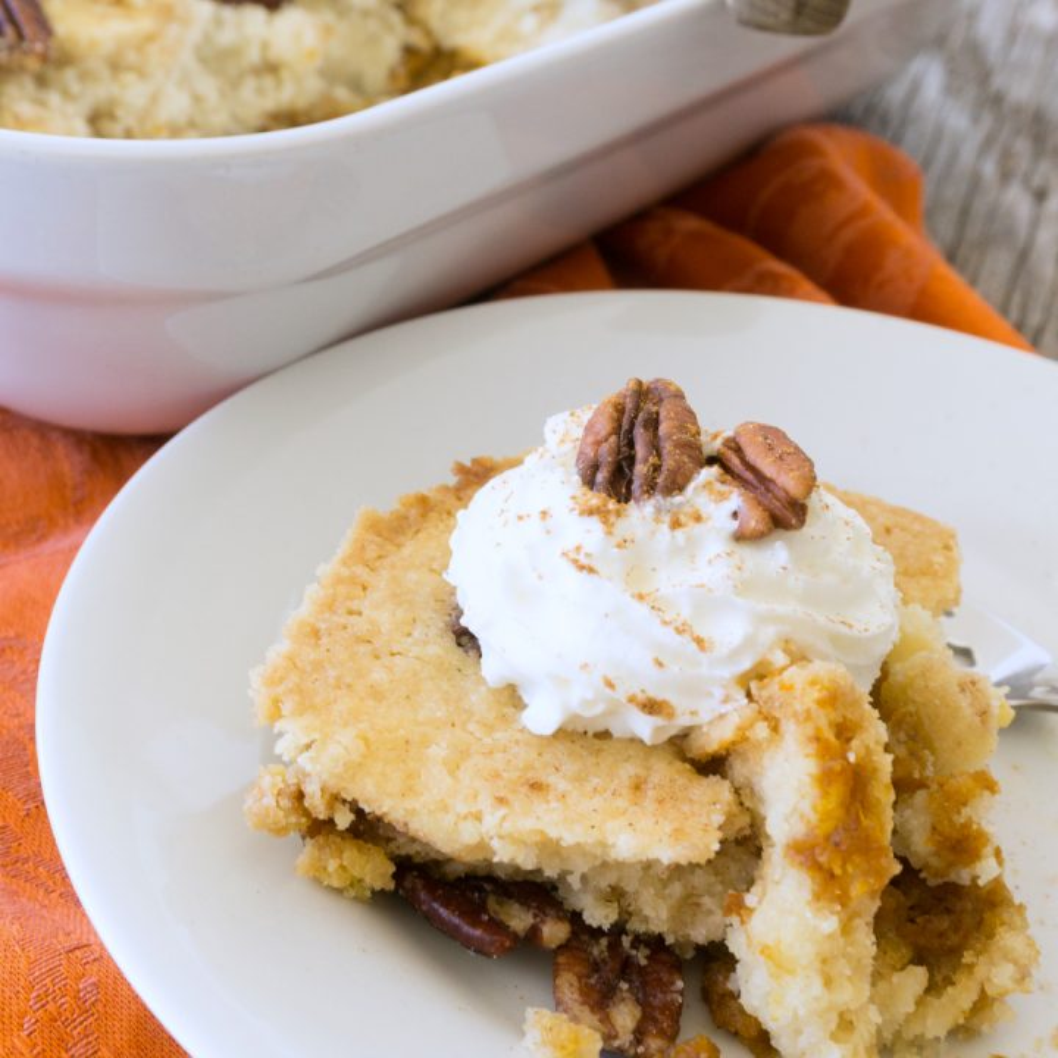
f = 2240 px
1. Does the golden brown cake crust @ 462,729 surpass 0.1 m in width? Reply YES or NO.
NO
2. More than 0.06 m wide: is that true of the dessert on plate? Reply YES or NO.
YES
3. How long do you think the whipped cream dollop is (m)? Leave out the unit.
0.062
